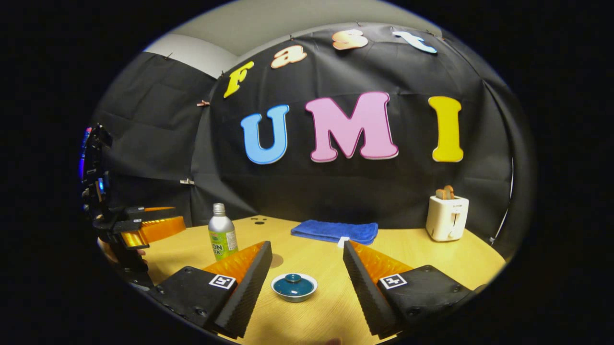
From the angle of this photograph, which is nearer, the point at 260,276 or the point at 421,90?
the point at 260,276

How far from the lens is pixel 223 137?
1.01 m

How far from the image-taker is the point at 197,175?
1.05 meters

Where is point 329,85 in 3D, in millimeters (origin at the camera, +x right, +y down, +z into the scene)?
(109, -531, 650)

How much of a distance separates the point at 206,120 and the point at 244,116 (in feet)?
1.86

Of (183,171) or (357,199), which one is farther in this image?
(183,171)

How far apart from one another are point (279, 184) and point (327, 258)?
52.5 cm

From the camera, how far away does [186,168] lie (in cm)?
100.8

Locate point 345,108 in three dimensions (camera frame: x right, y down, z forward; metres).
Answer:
(0.167, -0.354, 0.622)

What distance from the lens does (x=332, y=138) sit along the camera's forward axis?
66.6 centimetres

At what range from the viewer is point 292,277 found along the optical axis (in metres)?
0.18

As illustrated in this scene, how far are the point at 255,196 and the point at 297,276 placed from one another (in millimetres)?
794

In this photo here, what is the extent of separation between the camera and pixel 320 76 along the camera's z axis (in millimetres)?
671

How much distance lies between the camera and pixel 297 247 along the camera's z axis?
50.4 centimetres

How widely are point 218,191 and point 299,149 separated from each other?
0.72 metres

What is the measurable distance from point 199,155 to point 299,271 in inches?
50.19

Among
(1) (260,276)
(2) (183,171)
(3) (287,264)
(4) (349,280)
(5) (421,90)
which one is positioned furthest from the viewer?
(2) (183,171)

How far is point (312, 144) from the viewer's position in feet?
2.34

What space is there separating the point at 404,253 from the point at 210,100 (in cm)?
193.4

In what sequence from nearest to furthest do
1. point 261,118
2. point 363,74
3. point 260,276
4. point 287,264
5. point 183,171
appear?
point 260,276
point 287,264
point 363,74
point 261,118
point 183,171

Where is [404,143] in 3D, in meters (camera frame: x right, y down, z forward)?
(0.384, -0.149, 0.519)

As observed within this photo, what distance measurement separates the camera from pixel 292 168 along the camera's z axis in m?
0.77

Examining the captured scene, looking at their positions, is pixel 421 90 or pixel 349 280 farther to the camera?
pixel 421 90
